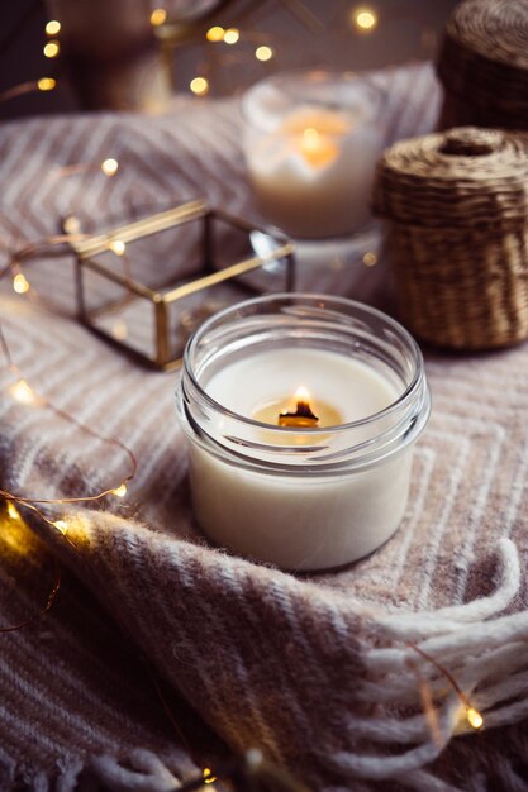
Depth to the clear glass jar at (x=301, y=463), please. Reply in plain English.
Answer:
The camera is separated from the clear glass jar at (x=301, y=463) by 488 mm.
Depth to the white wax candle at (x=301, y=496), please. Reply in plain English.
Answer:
The camera is separated from the white wax candle at (x=301, y=496) by 491 mm.
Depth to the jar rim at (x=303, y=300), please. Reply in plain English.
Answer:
The camera is separated from the jar rim at (x=303, y=300) by 549 mm.
